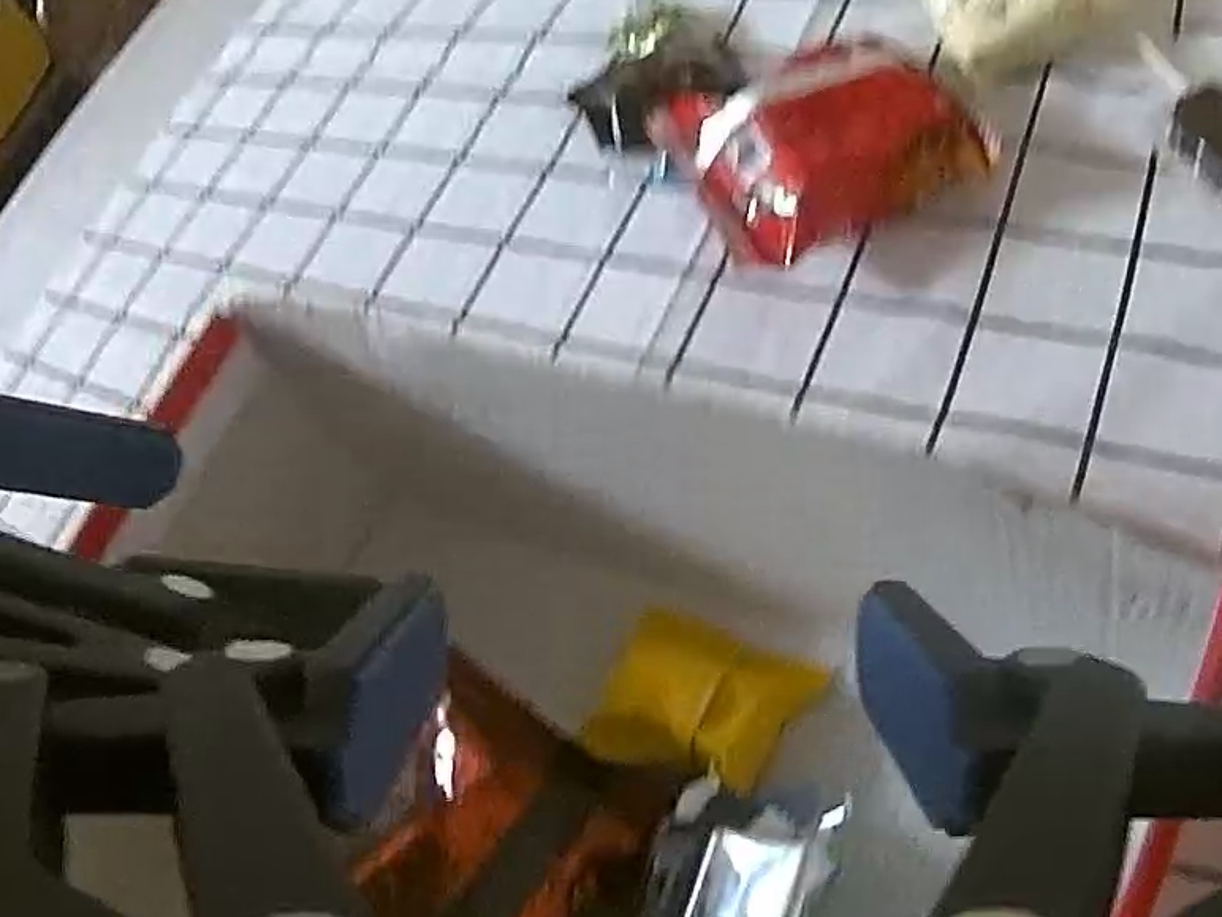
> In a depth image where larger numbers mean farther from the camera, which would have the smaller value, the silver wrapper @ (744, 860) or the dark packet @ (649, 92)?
the silver wrapper
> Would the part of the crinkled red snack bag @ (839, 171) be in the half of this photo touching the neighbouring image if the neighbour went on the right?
yes
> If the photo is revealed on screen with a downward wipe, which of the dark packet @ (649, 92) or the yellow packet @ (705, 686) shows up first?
the dark packet
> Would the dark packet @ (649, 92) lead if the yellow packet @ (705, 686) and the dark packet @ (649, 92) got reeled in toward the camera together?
no
